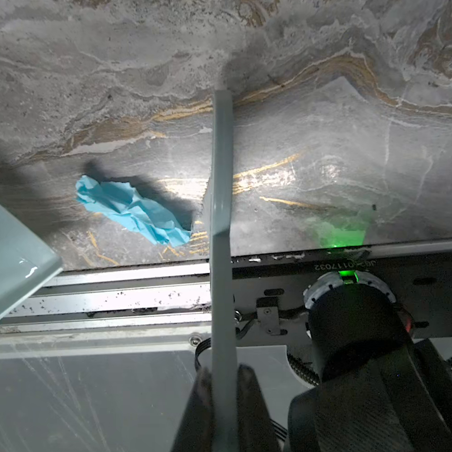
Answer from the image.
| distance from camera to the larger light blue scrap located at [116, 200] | 22 centimetres |
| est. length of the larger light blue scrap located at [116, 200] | 9 centimetres |
